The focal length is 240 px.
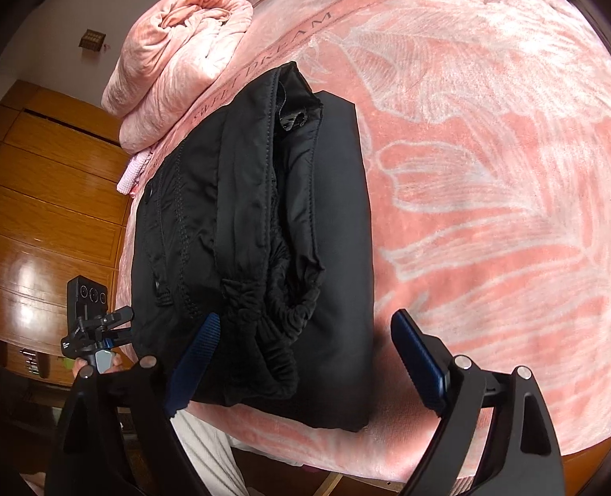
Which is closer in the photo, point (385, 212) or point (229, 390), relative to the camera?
point (229, 390)

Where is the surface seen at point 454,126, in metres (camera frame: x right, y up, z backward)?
(0.095, 0.078, -0.119)

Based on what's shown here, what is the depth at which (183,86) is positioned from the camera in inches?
20.42

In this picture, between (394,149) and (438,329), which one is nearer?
(438,329)

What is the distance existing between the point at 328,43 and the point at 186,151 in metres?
0.25

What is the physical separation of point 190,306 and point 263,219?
0.07 m

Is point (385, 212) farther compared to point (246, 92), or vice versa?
point (385, 212)

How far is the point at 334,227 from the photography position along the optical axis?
0.401 ft

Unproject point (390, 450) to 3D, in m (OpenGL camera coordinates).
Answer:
(0.046, -0.110, -0.091)

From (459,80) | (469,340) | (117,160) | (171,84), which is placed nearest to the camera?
(469,340)

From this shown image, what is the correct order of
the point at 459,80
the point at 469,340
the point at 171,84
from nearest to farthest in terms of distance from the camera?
1. the point at 469,340
2. the point at 459,80
3. the point at 171,84

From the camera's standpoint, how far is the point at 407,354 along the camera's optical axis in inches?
3.45

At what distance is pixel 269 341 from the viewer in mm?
96

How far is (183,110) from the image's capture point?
0.61 m

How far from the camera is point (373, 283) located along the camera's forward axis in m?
0.12

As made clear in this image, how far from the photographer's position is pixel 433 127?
12.9cm

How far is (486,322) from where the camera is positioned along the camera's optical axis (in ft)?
0.28

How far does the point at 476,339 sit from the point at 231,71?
67.4 centimetres

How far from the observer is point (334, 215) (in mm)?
124

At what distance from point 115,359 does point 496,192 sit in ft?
1.53

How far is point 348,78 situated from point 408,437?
282 millimetres

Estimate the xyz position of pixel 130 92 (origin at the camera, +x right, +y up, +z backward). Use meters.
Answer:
(-0.596, 0.531, -0.531)

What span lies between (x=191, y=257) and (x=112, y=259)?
2.14 meters
